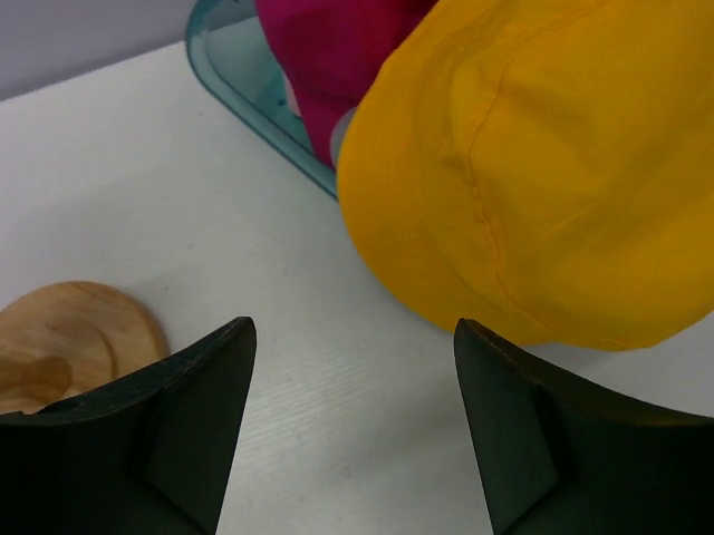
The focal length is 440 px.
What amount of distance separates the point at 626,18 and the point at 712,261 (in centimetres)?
9.4

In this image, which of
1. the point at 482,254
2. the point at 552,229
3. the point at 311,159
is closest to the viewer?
the point at 552,229

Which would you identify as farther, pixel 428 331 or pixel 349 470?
pixel 428 331

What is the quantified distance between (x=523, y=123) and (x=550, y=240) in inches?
1.73

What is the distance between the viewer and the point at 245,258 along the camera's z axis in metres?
0.36

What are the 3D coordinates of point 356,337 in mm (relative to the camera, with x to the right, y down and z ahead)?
(1, 55, 340)

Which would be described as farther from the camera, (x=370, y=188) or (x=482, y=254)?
(x=370, y=188)

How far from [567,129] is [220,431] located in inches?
5.83

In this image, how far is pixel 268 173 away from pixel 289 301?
0.12m

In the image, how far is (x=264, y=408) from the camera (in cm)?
32.7

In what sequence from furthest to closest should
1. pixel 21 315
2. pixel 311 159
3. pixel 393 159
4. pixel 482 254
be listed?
1. pixel 21 315
2. pixel 311 159
3. pixel 393 159
4. pixel 482 254

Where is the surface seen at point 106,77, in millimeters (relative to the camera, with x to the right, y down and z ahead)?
(-242, -184, 423)

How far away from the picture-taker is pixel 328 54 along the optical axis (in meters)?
0.28

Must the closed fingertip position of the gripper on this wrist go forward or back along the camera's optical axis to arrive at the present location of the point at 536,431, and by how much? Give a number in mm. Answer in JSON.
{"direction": "back", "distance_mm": 70}

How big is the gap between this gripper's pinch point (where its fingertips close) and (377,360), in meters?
0.19

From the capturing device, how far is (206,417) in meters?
0.10

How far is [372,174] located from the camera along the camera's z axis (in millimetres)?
255

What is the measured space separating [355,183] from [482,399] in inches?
6.94

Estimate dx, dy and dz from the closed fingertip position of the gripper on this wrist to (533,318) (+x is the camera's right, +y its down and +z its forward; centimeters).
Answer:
(7.6, 0.3, 3.0)

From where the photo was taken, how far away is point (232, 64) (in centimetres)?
41.6

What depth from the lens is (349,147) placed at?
10.41 inches

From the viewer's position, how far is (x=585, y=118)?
0.15m

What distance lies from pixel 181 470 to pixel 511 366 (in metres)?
0.07

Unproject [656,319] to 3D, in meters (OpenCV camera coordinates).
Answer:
(0.115, 0.020, 0.166)

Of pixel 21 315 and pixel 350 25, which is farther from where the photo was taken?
pixel 21 315

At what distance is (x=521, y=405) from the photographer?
0.09 metres

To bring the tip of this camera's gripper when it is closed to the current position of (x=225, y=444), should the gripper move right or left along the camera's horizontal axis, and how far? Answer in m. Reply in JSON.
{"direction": "left", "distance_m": 0.032}
